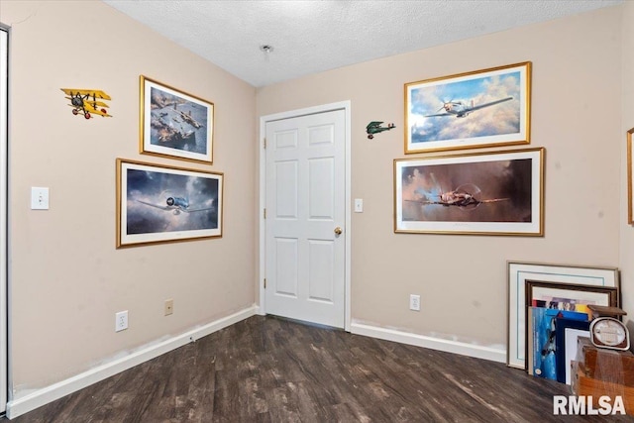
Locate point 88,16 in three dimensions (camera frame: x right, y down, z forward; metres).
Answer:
(-1.50, -1.28, 2.04)

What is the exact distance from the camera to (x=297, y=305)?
128 inches

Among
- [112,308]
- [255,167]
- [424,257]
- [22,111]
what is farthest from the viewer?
[255,167]

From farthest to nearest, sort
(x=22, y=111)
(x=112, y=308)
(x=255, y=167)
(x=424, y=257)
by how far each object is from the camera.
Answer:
(x=255, y=167) > (x=424, y=257) > (x=112, y=308) > (x=22, y=111)

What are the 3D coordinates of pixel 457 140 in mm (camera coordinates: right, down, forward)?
(1145, -582, 2549)

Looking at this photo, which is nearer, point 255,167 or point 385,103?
point 385,103

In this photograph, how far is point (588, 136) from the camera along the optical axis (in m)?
2.17

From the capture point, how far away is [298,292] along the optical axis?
326 cm

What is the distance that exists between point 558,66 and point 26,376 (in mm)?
3956

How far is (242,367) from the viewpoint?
229 cm

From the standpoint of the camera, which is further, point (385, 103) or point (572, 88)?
point (385, 103)

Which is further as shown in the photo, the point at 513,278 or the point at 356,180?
the point at 356,180

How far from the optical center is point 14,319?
1.74 m

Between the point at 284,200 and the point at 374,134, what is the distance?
1155mm

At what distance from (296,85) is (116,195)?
199cm

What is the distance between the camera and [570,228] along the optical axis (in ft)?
7.27

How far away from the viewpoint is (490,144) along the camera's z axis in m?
2.43

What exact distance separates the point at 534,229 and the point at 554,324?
0.66 metres

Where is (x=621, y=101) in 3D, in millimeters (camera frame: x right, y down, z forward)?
(2038, -736, 2088)

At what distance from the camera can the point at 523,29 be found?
2.33 meters

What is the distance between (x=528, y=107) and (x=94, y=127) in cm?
307

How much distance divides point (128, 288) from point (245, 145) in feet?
5.82

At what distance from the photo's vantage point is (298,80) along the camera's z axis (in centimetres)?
323
